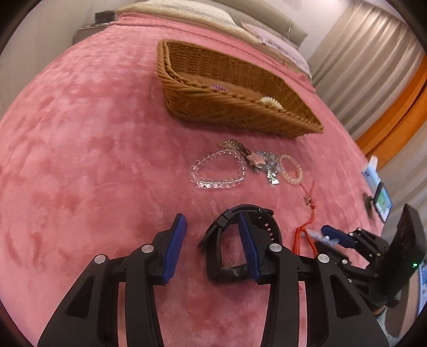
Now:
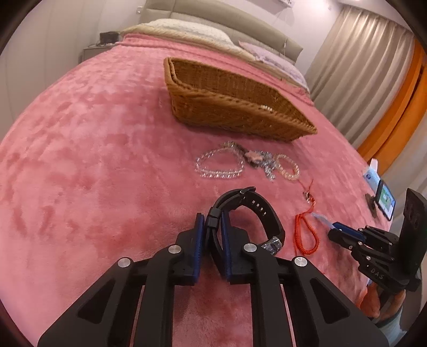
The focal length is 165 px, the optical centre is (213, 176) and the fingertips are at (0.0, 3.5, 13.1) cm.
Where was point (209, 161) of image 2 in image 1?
[207, 169]
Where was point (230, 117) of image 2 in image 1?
[232, 113]
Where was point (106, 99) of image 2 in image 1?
[91, 91]
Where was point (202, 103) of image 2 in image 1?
[200, 100]
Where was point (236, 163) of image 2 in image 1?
[237, 168]
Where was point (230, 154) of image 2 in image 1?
[231, 158]
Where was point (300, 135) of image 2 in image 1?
[305, 133]
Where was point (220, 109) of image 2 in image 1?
[221, 106]
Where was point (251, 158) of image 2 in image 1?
[253, 161]
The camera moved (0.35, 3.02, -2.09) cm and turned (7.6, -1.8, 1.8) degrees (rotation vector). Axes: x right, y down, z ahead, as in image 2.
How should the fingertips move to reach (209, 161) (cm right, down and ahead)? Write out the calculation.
In image 1: (207, 169)
Lens distortion: small
Corrected for the turn = (207, 169) rotated by (-7.6, 1.8, -1.8) degrees = (212, 191)
Disparity in y = 191 - 161 = 30 px
Pixels from centre = 191 - 176 = 15 px
Depth = (focal length * move down - pixels from centre * move ahead) / disparity = (165 * 3.02 - 15 * (-2.09)) / 30 = (498.3 - (-31.35)) / 30 = 529.65 / 30 = 17.7 cm
Right of the camera = (x - centre x) * depth / focal length = (209 - 213) * 17.7 / 165 = -0.4 cm
Down from the camera = (y - centre y) * depth / focal length = (161 - 176) * 17.7 / 165 = -1.6 cm
From the fingertips = (right, down, depth) - fingertips = (-0.4, -1.6, 17.7) - (0.0, 3.5, 13.1) = (-0.4, -5.1, 4.6) cm
Between the fingers? no
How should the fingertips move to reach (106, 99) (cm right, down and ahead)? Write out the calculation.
In image 1: (91, 91)
Lens distortion: too large to triangulate
Depth by eye ≈ 19.2 cm
Right of the camera ≈ -16.4 cm
Down from the camera ≈ -11.8 cm
From the fingertips = (right, down, depth) - fingertips = (-16.4, -11.8, 19.2) - (0.0, 3.5, 13.1) = (-16.4, -15.3, 6.1) cm
Between the fingers? no
